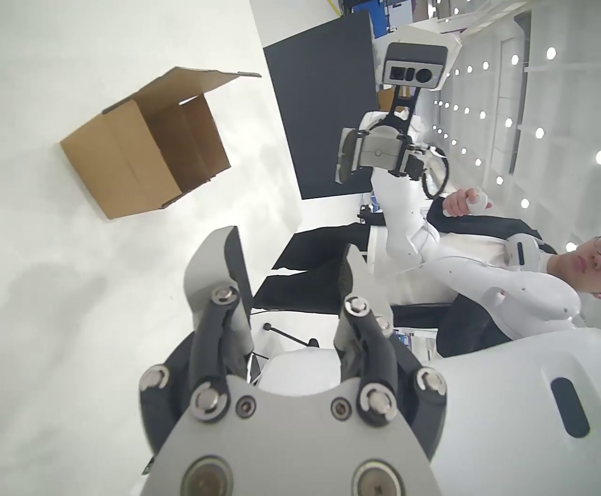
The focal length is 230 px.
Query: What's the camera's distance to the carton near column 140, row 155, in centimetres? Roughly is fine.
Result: 16 cm
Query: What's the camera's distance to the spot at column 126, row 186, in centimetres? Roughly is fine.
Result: 19 cm
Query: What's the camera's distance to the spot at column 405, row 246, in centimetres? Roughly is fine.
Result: 55 cm
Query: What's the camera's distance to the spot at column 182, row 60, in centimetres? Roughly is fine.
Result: 31 cm
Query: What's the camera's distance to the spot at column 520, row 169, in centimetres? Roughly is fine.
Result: 471 cm
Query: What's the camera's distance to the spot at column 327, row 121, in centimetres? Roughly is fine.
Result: 105 cm
